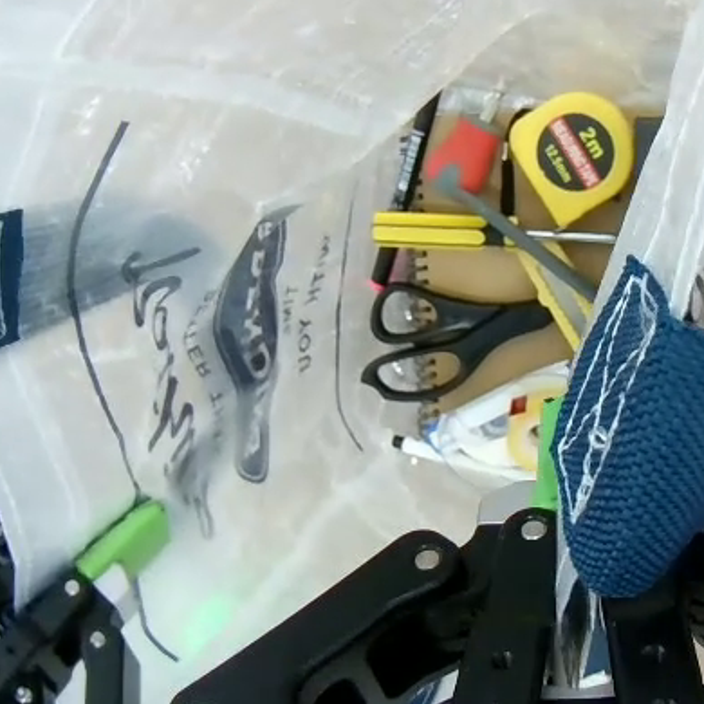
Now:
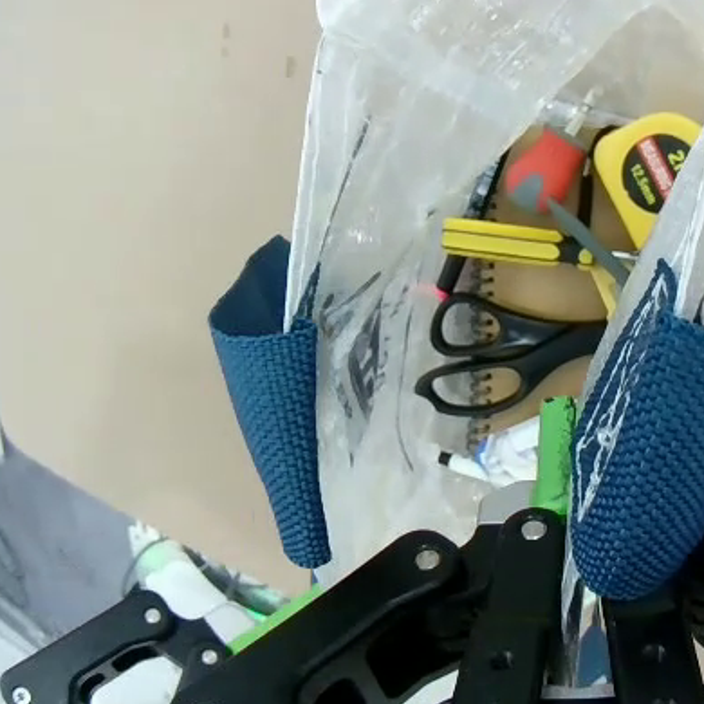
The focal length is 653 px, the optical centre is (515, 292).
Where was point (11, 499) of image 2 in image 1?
out of view
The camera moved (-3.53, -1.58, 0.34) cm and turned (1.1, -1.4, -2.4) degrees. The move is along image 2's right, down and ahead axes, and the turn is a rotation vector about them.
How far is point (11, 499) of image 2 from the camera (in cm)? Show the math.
Same point in image 1: out of view, so can't triangulate
Estimated depth ~ 109.1 cm
